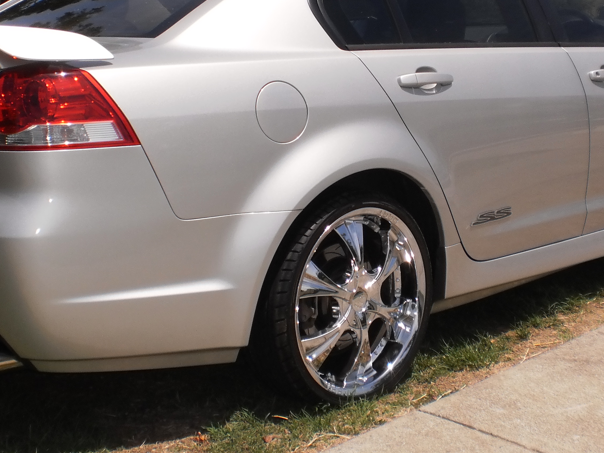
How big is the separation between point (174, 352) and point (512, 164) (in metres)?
1.48

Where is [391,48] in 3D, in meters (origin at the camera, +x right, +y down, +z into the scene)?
(0.30, -0.59, 3.41)

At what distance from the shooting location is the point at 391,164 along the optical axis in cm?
326

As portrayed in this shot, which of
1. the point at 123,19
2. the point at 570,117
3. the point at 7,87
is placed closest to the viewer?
the point at 7,87

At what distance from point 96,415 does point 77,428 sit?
5.1 inches

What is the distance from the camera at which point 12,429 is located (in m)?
3.21

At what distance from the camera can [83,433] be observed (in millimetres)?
3203

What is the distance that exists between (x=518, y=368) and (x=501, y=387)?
20 centimetres

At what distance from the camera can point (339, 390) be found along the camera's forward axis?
3.32 meters

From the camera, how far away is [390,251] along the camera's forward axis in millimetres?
3404

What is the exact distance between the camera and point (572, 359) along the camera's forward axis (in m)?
3.78

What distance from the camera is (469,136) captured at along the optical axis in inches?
139

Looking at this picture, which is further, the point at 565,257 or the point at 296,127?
the point at 565,257

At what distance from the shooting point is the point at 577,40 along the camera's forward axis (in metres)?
4.15

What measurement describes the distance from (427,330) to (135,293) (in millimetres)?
1769

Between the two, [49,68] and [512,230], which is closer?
[49,68]

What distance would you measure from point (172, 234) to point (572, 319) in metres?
2.15

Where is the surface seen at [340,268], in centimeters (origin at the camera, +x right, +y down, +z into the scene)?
(12, 13, 331)

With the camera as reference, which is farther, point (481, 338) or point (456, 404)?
point (481, 338)

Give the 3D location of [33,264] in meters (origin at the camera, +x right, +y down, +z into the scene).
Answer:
(-0.69, 0.10, 2.65)

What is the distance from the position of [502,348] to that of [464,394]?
22.0 inches

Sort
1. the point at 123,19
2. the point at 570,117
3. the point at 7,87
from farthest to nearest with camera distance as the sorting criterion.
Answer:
the point at 570,117
the point at 123,19
the point at 7,87

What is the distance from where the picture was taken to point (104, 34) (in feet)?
10.5
